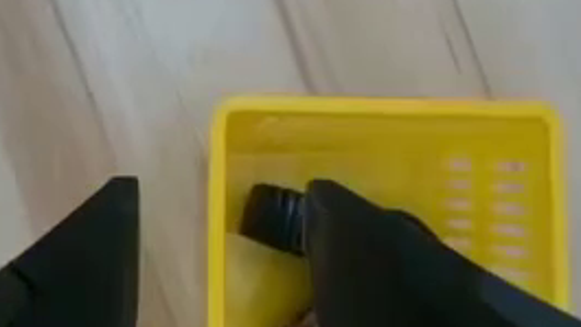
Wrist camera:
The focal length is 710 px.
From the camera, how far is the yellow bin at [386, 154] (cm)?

27

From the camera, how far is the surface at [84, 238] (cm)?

8

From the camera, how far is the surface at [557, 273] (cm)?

24

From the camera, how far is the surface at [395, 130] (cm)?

25

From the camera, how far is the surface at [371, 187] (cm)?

28

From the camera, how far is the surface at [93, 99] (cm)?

25

